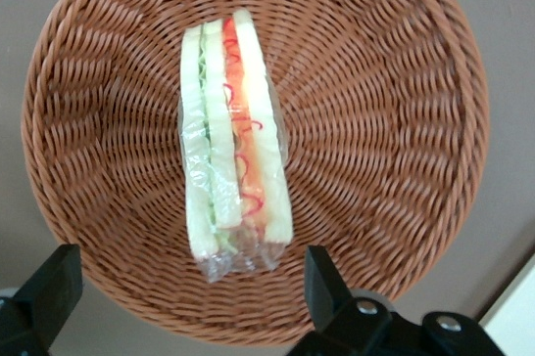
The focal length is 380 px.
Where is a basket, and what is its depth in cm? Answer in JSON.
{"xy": [104, 85], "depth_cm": 27.7}
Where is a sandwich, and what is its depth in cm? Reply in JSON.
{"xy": [231, 153], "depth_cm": 19.2}
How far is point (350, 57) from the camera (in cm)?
26.4
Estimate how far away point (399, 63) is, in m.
0.26
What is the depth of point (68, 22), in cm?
22.6
